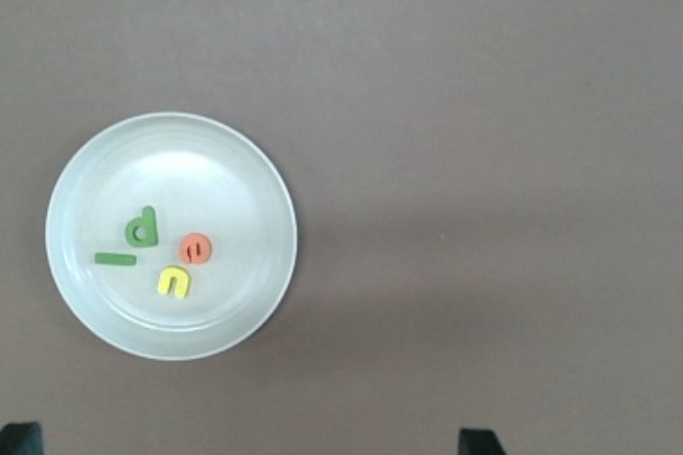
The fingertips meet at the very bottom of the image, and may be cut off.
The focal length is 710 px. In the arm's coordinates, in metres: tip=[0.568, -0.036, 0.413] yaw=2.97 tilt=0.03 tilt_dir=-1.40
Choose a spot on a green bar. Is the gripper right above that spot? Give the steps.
Green bar: at (102, 257)
Going straight down, the gripper lands at: (290, 220)
Offset right in the picture ~ -0.155 m
Offset up in the picture ~ -0.031 m
Picture right, in the arm's axes = (cos(yaw), sin(yaw)) = (cos(2.97), sin(2.97)) = (-0.985, 0.171)
Picture up, in the arm's axes = (-sin(yaw), cos(yaw)) = (-0.171, -0.985)
Move = offset right * picture right + offset up * picture up = -0.155 * (-0.985, 0.171) + (-0.031) * (-0.171, -0.985) = (0.158, 0.004) m
Goal = tip + move = (0.568, -0.036) + (0.158, 0.004) = (0.726, -0.032) m
Length of the move = sqrt(0.158**2 + 0.004**2) = 0.158 m
Lined up (within 0.02 m)? 0.158 >= 0.02, so no
